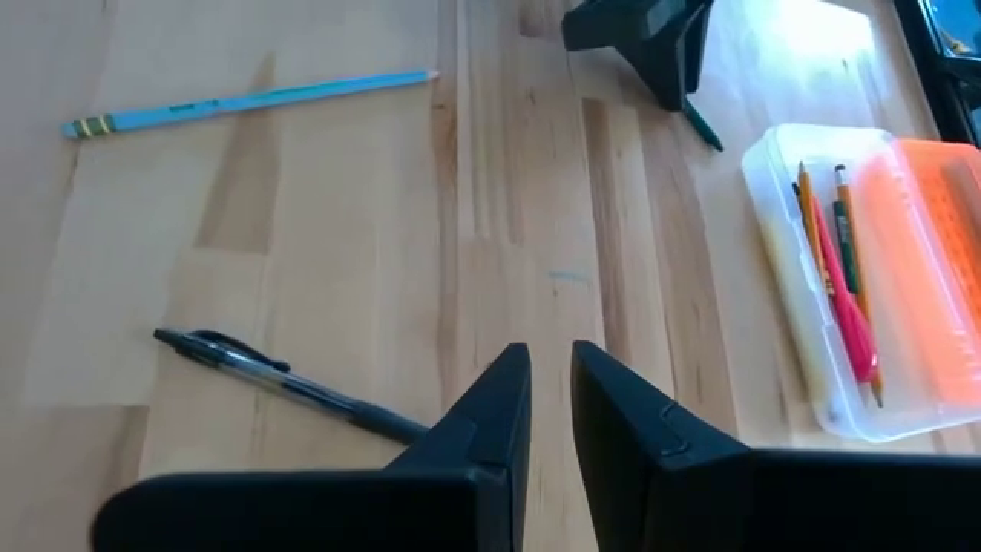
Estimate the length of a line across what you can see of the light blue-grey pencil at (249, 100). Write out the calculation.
Physical size ≈ 18.4 cm
Endpoints: (64, 131), (434, 70)
Apparent size = sqrt((434 - 64)^2 + (131 - 70)^2) = 375 px
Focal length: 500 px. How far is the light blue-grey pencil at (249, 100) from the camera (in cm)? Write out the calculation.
Depth = focal length * physical size / apparent size = 500 * 18.4 / 375 = 24.5 cm
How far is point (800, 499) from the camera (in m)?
0.04
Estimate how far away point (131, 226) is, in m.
0.22
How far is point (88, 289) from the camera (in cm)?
20.5
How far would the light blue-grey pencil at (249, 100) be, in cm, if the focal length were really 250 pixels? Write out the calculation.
Depth = focal length * physical size / apparent size = 250 * 18.4 / 375 = 12.3 cm
